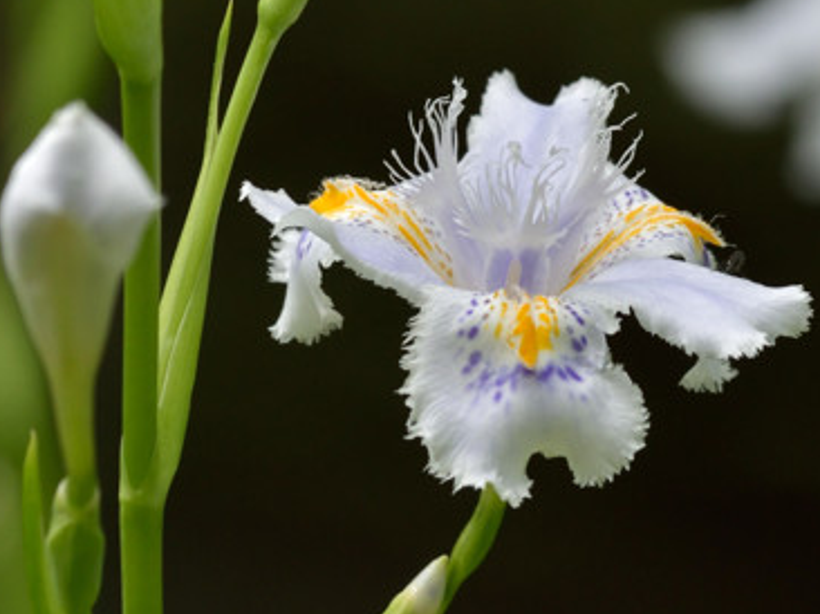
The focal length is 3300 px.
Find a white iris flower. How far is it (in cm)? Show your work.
Position in the image: (523, 285)
Opposite edges: (243, 193), (798, 332)
Apparent size = √((798 - 243)² + (332 - 193)²) = 572 px
True size ≈ 5.1 cm
Distance = focal length × true size / apparent size = 3300 × 5.1 / 572 = 29.4 cm
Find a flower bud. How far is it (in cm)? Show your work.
Position in the image: (75, 254)
Opposite edges: (70, 469), (79, 101)
Apparent size = √((79 - 70)² + (469 - 101)²) = 368 px
True size ≈ 2.9 cm
Distance = focal length × true size / apparent size = 3300 × 2.9 / 368 = 26.0 cm
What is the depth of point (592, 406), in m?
0.29
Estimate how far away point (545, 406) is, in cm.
28.7
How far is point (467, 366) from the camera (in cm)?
29.0
